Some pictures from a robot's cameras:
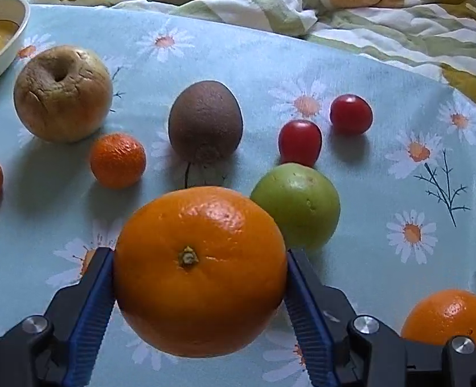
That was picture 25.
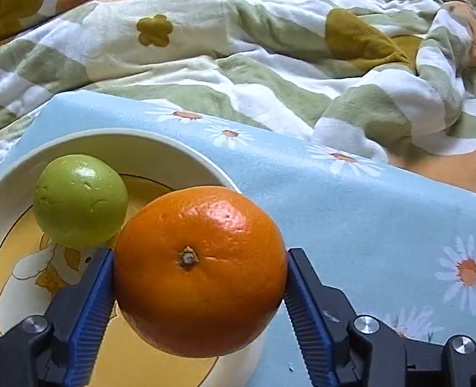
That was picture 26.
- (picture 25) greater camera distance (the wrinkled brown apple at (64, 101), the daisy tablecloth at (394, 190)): the daisy tablecloth
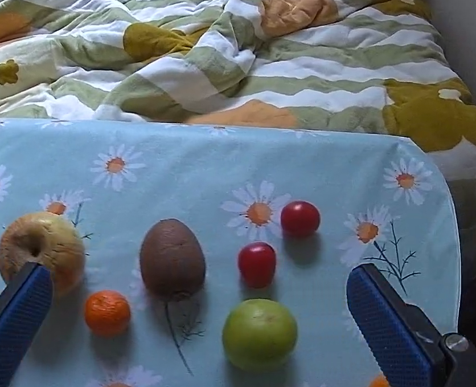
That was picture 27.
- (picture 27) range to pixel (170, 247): 10 inches
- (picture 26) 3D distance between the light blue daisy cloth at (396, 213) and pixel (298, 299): 6 inches
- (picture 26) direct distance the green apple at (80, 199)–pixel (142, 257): 4 inches
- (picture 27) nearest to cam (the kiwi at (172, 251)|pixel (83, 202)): the kiwi at (172, 251)
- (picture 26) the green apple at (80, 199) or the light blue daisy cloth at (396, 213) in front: the green apple
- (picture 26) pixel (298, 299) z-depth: 4 inches
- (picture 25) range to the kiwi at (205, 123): 8 inches
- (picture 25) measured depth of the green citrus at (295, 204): 7 inches
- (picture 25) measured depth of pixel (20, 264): 7 inches
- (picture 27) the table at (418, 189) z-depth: 12 inches
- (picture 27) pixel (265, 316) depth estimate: 9 inches
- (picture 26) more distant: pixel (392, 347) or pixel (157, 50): pixel (157, 50)
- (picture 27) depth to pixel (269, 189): 13 inches
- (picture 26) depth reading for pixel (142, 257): 4 inches
